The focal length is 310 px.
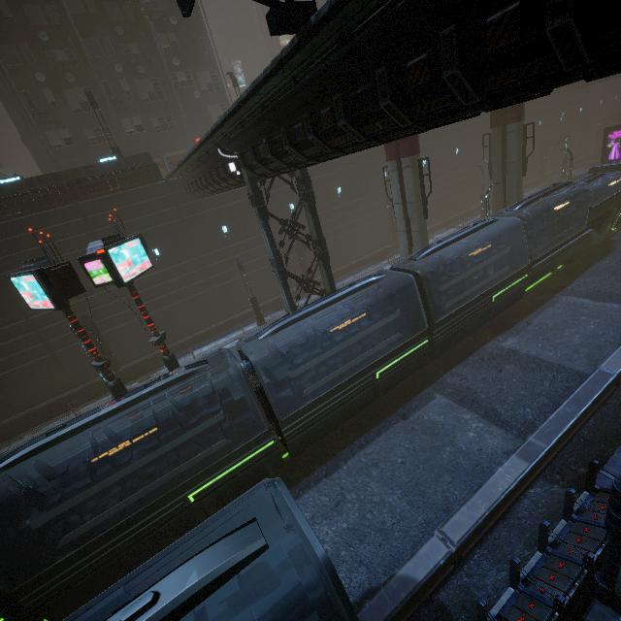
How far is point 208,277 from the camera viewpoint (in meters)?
26.4

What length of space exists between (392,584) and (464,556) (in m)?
2.32

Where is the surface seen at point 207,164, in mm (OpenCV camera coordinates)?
(-5221, -7378, 15688)

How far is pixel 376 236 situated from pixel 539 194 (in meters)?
17.2

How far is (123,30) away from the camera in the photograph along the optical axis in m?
28.4

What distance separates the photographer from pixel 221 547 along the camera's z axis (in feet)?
15.8

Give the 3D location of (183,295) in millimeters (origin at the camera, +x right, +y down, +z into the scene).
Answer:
(-10431, -1239, 25578)

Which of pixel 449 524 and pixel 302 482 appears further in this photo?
pixel 302 482

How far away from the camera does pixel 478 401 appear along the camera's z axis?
13.9 m

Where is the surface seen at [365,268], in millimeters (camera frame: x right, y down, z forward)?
(5366, -4131, 30391)

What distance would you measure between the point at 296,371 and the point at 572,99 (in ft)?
208

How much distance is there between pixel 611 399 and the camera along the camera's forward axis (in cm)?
1223

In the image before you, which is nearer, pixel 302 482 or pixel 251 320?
pixel 302 482

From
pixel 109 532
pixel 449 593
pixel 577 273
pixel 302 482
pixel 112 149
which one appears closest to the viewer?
pixel 449 593

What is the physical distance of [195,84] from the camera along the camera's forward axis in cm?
3083

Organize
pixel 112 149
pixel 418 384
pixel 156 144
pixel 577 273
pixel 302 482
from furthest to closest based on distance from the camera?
pixel 156 144 → pixel 112 149 → pixel 577 273 → pixel 418 384 → pixel 302 482

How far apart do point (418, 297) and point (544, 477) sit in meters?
7.70

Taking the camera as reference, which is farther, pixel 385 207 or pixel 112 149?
pixel 385 207

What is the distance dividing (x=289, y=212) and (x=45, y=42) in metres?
24.5

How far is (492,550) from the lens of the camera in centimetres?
887

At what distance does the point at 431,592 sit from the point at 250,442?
666 cm

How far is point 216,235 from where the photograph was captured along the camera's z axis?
26.0 m

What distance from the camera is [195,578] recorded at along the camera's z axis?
4465 millimetres
